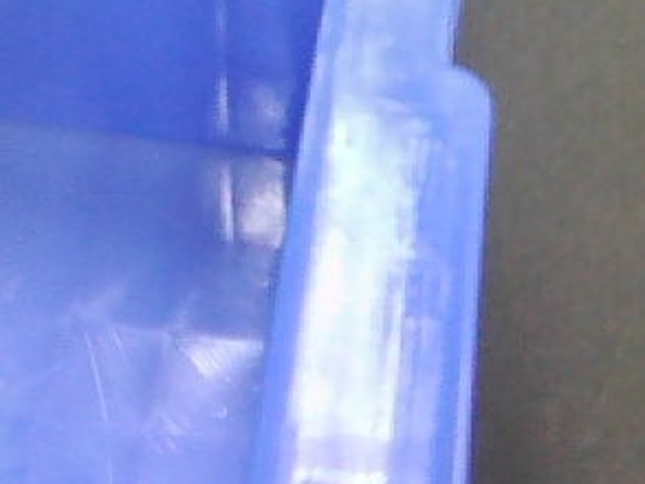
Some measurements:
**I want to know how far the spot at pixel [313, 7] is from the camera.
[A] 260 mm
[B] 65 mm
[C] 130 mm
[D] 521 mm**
A

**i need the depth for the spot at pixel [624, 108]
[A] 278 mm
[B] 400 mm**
B

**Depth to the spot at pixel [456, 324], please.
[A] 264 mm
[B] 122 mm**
B

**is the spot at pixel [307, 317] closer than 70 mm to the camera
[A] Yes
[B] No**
B

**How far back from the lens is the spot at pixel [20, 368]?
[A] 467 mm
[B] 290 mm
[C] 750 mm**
B

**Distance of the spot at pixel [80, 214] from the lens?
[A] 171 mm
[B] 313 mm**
B

